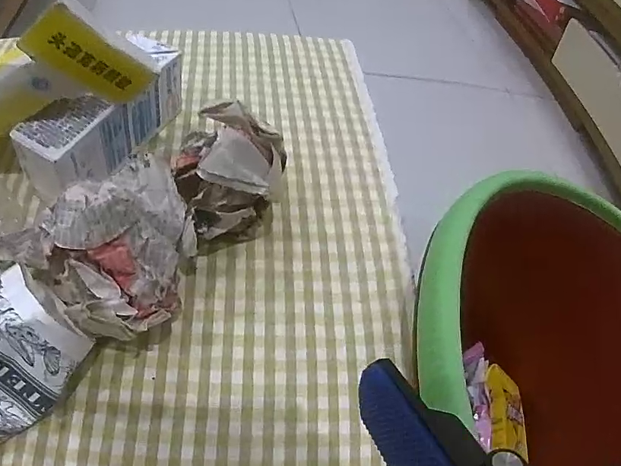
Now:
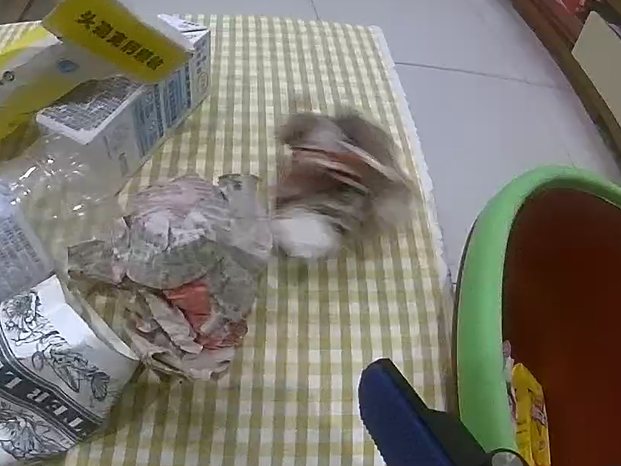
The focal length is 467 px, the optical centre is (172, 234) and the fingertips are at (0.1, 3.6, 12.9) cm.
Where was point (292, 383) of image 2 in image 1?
[259, 380]
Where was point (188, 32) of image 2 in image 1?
[158, 54]
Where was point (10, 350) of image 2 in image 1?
out of view
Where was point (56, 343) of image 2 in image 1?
[11, 318]
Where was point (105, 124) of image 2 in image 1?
[73, 142]
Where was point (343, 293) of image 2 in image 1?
[307, 295]
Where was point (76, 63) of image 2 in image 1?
[49, 81]
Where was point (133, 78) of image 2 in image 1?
[102, 98]
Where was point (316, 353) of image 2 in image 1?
[282, 351]
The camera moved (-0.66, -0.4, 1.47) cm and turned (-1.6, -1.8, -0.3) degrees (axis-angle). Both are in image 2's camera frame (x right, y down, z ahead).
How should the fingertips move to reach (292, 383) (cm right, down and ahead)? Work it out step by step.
Same point in image 1: (259, 380)
Lens distortion: too large to triangulate
Depth ≈ 19.4 cm
Right of the camera ≈ 5.3 cm
Down from the camera ≈ 6.6 cm
From the fingertips = (right, down, depth) − fingertips = (5.3, 6.6, 19.4) − (0.1, 3.6, 12.9) = (5.2, 3.0, 6.5) cm
Between the fingers? no
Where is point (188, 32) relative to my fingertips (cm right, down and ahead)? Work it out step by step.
Same point in image 1: (158, 54)
Lens distortion: too large to triangulate
Depth ≈ 25.8 cm
Right of the camera ≈ 1.0 cm
Down from the camera ≈ -11.9 cm
From the fingertips = (right, down, depth) − fingertips = (1.0, -11.9, 25.8) − (0.1, 3.6, 12.9) = (0.9, -15.5, 12.9) cm
Between the fingers? no
